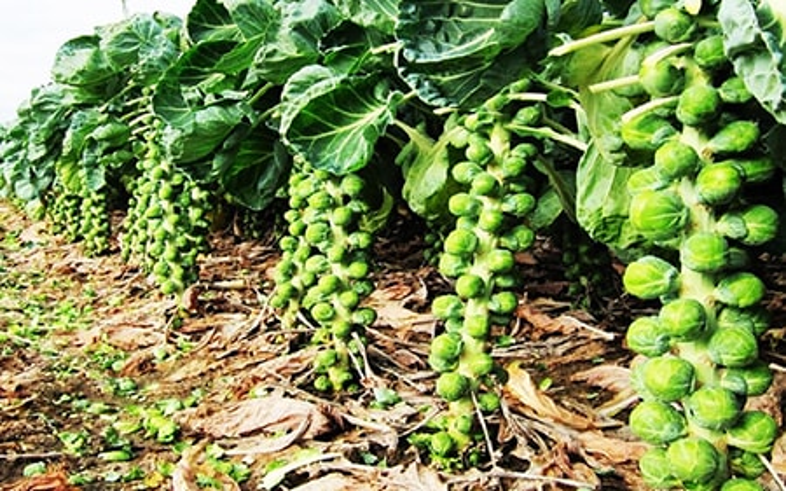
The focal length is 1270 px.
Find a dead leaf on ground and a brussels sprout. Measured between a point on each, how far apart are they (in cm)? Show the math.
Dead leaf on ground: pixel (262, 418), depth ~ 123.4 cm
Brussels sprout: pixel (657, 214), depth ~ 83.9 cm
Offset across the image ~ 35.5 cm
Depth offset = 123.4 - 83.9 = 39.5 cm
Distance = sqrt(offset across the image**2 + depth offset**2) = sqrt(35.5**2 + 39.5**2) = 53.1 cm
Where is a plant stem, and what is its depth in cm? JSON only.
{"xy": [603, 37], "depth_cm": 94.2}
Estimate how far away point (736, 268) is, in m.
0.848
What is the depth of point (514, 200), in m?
1.063
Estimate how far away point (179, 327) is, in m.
1.658
